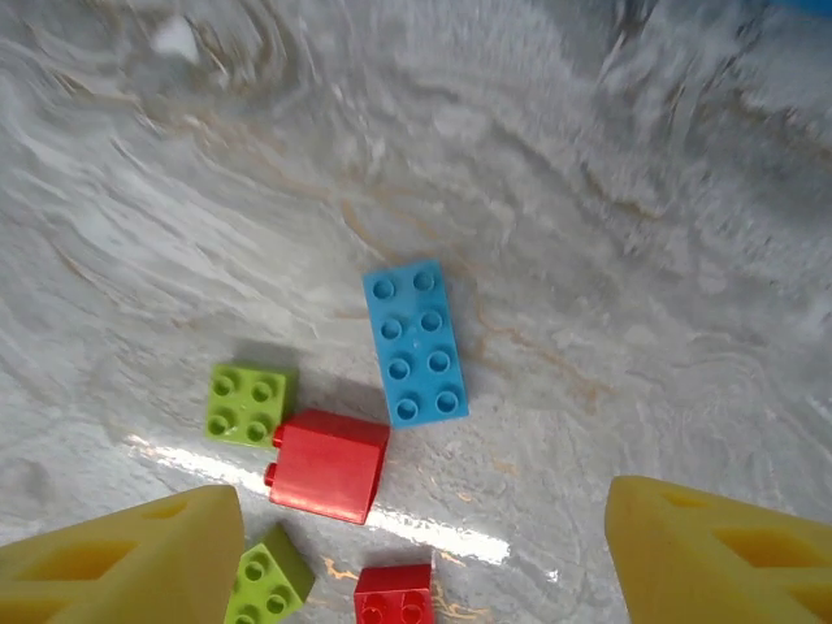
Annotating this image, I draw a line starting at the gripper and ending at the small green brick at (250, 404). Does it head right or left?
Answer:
left
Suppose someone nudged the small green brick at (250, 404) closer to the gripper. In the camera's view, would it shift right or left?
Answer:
right
